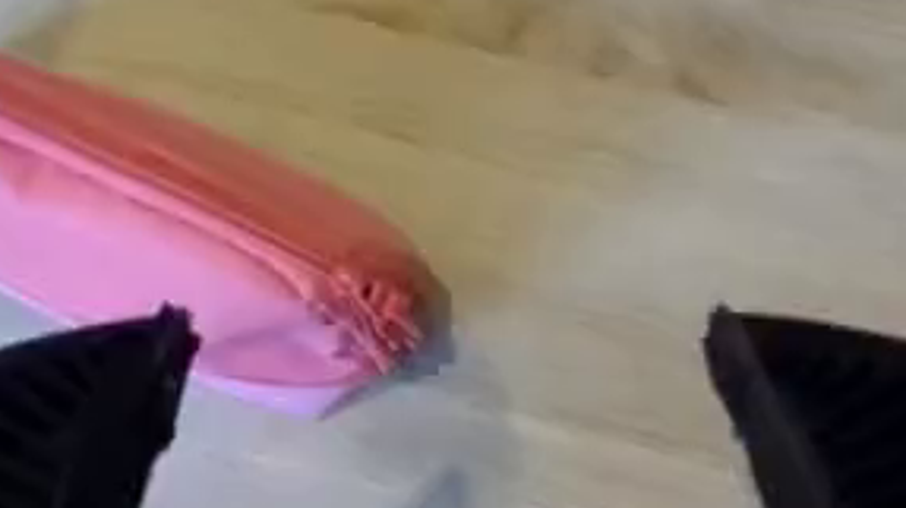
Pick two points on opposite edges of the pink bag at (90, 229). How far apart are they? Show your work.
Actual size ≈ 8.0 cm
Edge pixels: (54, 314), (145, 106)
Size in pixels = √((145 - 54)² + (314 - 106)²) = 227 px
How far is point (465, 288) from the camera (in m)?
0.44
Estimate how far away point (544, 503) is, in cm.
41.2
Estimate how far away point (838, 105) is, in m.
0.45
